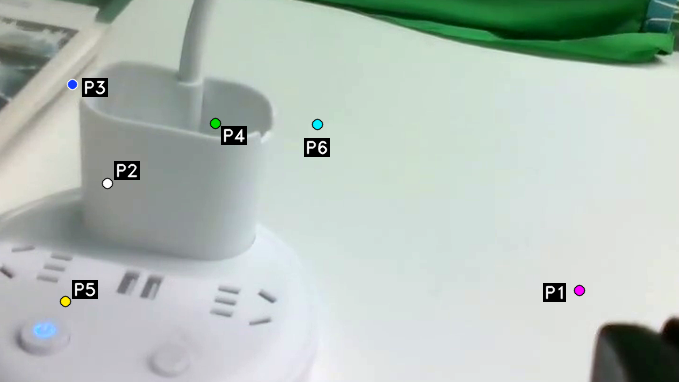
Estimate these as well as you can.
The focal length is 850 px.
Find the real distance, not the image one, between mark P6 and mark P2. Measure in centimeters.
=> My estimate is 15.7 cm.
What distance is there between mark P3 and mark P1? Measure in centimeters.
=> Close to 26.8 cm.
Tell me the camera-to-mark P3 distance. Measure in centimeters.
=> It's roughly 43.8 cm from the lens.
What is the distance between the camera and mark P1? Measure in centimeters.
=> The depth is 36.8 cm.
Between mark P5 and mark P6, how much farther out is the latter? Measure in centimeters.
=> About 15.5 cm.
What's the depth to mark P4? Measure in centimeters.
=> Roughly 31.5 cm from the viewpoint.
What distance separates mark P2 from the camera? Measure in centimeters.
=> Roughly 30.7 cm from the viewpoint.
